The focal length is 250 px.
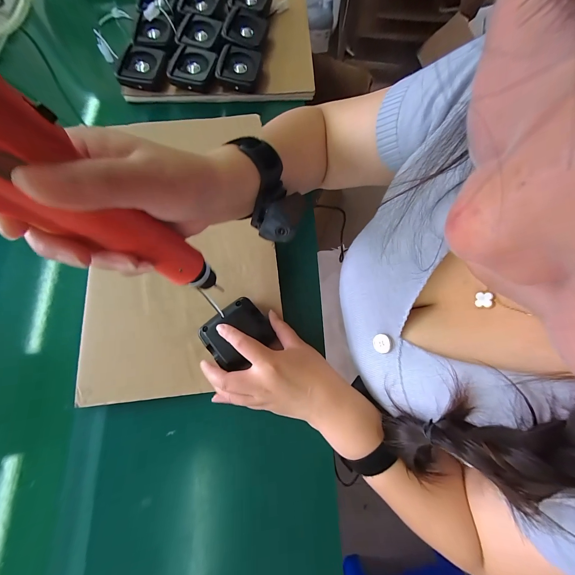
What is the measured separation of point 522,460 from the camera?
0.145 metres

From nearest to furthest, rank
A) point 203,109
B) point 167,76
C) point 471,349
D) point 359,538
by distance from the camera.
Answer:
point 471,349
point 167,76
point 203,109
point 359,538

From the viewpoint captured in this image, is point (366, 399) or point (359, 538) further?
point (359, 538)

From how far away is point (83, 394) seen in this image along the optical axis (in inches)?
11.13

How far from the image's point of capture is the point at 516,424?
6.52 inches

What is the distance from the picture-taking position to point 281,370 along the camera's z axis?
24.6 centimetres

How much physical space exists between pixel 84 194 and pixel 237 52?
17.41 inches

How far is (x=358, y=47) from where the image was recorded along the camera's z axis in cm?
124.7

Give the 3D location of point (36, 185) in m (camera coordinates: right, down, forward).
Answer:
(-0.096, -0.039, 0.097)

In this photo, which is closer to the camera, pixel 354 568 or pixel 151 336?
pixel 151 336

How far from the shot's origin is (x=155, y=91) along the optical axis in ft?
1.338

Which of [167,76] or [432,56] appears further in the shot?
[432,56]

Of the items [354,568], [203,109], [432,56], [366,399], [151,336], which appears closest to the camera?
[366,399]

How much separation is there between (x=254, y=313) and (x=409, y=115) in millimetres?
247

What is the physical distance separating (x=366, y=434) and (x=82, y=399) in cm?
31.0

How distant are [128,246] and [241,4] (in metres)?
0.523

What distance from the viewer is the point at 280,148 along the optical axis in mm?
296

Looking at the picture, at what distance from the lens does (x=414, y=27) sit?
115.3cm

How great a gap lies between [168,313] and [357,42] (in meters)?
1.604

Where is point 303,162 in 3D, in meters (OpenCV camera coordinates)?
(0.019, -0.153, 0.311)

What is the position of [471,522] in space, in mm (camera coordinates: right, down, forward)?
(164, 210, 225)

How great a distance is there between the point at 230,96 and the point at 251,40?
99 mm

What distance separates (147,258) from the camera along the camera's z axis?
0.535ft
